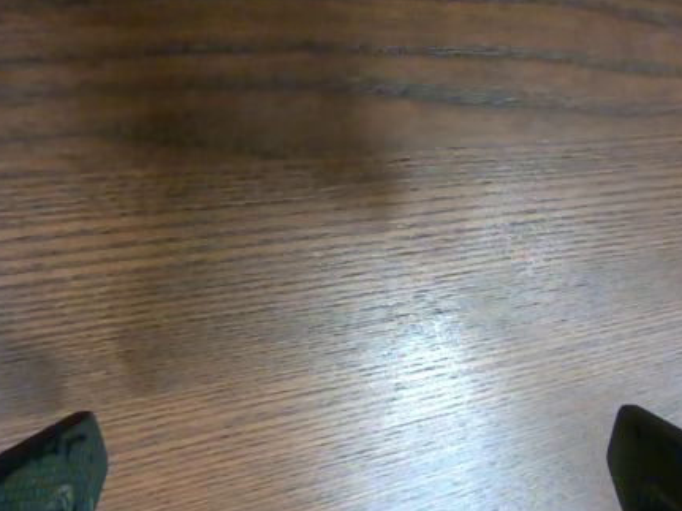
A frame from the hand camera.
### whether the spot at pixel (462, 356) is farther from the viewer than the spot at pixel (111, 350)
Yes.

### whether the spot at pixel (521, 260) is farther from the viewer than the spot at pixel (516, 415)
No.

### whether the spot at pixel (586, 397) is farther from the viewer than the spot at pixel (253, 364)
Yes.

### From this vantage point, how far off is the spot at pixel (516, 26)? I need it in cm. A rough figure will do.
11 cm.

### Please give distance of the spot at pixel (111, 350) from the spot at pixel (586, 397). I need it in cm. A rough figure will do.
14 cm.

